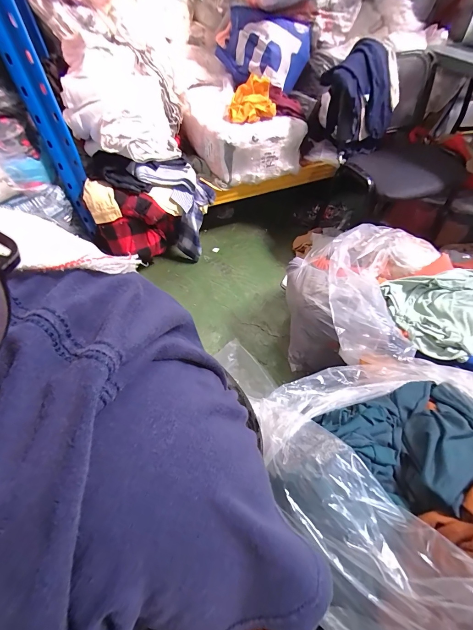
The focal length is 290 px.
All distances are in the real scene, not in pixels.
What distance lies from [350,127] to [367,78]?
170 millimetres

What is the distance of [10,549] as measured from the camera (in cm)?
8.9

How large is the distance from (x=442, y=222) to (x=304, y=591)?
1.779 metres

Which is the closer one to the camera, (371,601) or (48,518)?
(48,518)

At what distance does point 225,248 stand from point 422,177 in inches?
35.84

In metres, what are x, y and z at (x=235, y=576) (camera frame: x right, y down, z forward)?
(0.000, 0.133, 0.145)

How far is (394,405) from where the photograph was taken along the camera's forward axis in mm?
520

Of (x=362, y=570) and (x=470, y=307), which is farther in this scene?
(x=470, y=307)

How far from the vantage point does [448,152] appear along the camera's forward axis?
50.88 inches

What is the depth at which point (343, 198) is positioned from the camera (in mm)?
1695

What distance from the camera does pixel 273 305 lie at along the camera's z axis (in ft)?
4.182

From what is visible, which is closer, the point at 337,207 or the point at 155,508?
the point at 155,508

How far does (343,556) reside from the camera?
1.224 ft

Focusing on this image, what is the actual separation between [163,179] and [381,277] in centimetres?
92.2

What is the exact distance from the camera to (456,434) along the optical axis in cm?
42.3

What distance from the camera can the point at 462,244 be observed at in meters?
1.487

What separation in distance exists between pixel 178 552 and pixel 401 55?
1.794 metres

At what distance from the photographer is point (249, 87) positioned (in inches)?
50.46

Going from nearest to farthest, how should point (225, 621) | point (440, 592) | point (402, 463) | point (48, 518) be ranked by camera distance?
point (48, 518)
point (225, 621)
point (440, 592)
point (402, 463)

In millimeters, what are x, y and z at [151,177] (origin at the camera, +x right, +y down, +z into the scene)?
(-342, -554, 1156)

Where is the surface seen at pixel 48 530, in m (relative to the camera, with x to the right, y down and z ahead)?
(-0.058, 0.067, 0.089)

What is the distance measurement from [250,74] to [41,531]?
5.549 ft

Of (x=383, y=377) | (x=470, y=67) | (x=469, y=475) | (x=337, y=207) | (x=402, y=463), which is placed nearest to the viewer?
(x=469, y=475)
